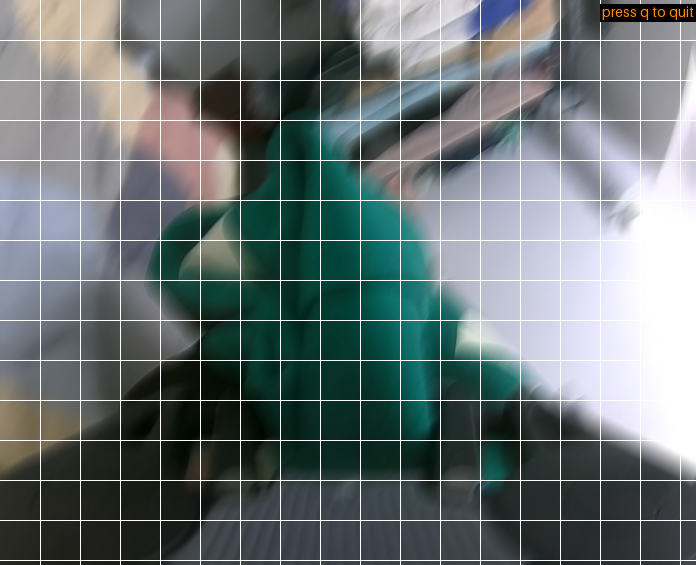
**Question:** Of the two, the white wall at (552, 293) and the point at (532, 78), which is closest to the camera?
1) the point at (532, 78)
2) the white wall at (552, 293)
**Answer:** 1

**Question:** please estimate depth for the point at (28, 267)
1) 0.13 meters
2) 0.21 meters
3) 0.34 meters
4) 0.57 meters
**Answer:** 2

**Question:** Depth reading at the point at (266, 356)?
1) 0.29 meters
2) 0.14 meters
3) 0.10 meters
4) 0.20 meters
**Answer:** 3

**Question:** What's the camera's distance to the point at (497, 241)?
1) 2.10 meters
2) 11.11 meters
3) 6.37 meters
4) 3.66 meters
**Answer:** 1

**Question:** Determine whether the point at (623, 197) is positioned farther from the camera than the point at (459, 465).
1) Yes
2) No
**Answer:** 1

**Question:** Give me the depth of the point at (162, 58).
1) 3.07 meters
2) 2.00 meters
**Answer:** 2

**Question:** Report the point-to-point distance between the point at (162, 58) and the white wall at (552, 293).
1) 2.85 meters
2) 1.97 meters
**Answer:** 1

